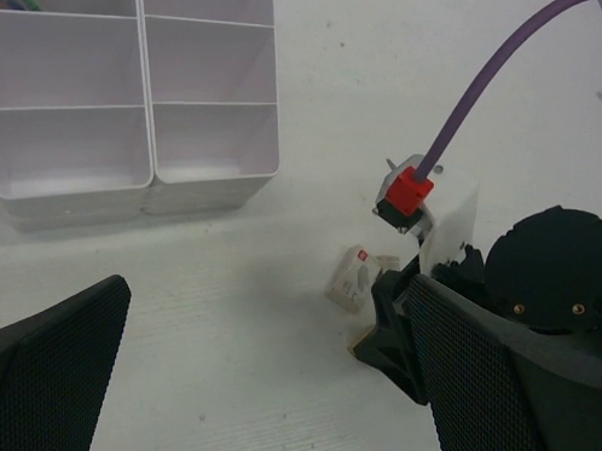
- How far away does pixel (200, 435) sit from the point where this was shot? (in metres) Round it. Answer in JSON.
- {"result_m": 0.34}
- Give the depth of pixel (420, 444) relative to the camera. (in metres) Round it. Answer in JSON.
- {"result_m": 0.41}
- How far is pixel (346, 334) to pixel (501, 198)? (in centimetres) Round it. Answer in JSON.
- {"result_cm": 26}
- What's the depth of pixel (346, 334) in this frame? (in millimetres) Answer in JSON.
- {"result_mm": 412}
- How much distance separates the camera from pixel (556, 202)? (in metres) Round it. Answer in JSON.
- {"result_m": 0.58}
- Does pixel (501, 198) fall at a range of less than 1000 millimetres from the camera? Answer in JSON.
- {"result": true}
